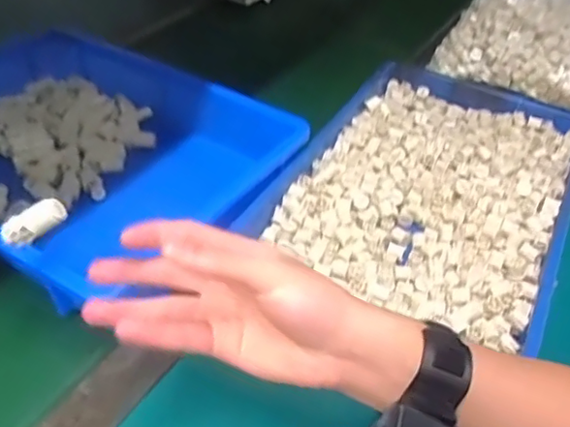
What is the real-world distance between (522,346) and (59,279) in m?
0.38

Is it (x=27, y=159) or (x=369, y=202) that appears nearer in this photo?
(x=369, y=202)

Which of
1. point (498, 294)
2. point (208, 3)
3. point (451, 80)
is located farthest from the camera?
point (208, 3)

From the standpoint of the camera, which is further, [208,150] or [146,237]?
[208,150]

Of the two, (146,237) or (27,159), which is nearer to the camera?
(146,237)

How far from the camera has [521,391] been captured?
0.38 metres

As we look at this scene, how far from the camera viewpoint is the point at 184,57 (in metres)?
1.02

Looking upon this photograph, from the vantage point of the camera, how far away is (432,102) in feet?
2.48

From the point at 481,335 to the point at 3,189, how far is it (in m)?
0.50

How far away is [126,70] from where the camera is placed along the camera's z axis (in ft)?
2.45

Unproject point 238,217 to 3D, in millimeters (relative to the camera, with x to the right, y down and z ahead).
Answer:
(-45, 3, 590)

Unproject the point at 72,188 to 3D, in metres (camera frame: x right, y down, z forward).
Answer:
(-0.226, -0.029, 0.647)

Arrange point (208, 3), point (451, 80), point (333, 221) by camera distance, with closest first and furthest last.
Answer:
point (333, 221) < point (451, 80) < point (208, 3)

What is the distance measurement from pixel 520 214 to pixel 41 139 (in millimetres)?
545

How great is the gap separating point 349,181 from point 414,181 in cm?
7.8

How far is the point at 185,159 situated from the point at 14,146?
7.92 inches

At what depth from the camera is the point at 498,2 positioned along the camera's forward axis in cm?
73.4

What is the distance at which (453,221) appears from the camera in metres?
0.58

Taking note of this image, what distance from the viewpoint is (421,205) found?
23.84 inches

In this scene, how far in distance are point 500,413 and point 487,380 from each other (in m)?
0.03

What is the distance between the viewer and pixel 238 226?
0.59 metres

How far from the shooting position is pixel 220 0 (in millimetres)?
1015

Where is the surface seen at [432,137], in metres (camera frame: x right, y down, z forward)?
(0.188, -0.098, 0.714)
